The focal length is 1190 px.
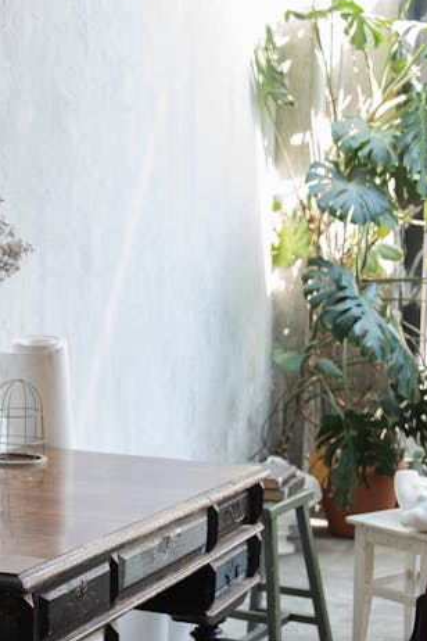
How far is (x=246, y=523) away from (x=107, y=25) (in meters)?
1.86

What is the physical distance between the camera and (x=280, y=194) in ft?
19.1

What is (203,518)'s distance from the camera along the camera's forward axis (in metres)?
2.42

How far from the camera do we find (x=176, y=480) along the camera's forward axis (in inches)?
101

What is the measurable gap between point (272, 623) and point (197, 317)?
1.53 m

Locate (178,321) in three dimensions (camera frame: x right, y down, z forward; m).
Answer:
(-0.14, 0.00, 4.54)

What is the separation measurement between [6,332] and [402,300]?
104 inches

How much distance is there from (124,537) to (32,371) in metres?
1.00

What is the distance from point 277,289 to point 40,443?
3.01m

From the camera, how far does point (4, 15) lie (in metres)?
3.23

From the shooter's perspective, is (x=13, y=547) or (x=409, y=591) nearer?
(x=13, y=547)

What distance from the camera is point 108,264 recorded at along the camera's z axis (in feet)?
12.8

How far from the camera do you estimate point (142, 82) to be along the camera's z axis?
4.16 metres

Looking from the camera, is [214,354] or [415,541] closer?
[415,541]

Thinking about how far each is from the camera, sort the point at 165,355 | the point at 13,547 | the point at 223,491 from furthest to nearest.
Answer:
the point at 165,355 > the point at 223,491 > the point at 13,547

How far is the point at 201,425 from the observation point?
4.79m

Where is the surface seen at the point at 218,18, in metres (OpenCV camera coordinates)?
(0.01, -1.20, 4.92)

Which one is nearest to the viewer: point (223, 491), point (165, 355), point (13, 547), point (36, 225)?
point (13, 547)

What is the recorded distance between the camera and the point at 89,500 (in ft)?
7.58

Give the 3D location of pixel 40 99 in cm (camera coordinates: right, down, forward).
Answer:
(-49, -63, 344)

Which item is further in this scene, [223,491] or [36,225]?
[36,225]

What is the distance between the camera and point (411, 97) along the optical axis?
546 cm

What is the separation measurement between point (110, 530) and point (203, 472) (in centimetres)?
66
